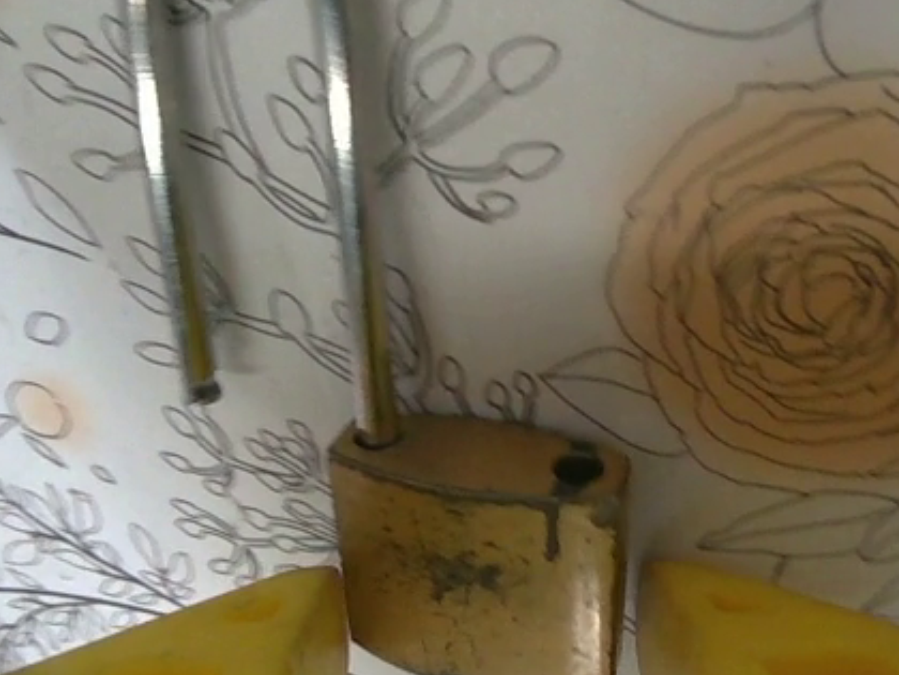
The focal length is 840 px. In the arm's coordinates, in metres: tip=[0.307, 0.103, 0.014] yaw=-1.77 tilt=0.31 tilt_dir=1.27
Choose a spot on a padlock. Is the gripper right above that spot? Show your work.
Padlock: at (482, 528)
Where the gripper would land: (496, 605)
Gap right in the image ~ 0.001 m
Gap up in the image ~ 0.016 m
Image right, in the arm's axes = (cos(yaw), sin(yaw)) = (cos(-1.77), sin(-1.77)) = (-0.198, -0.980)
Image up, in the arm's axes = (-sin(yaw), cos(yaw)) = (0.980, -0.198)
Move = gap right * image right + gap up * image up = 0.001 * (-0.198, -0.980) + 0.016 * (0.980, -0.198) = (0.015, -0.004) m
Target = tip + move = (0.307, 0.103) + (0.015, -0.004) = (0.322, 0.099) m
Length of the move = sqrt(0.015**2 + (-0.004)**2) = 0.016 m
Lined up (within 0.02 m)? 0.016 < 0.02, so yes
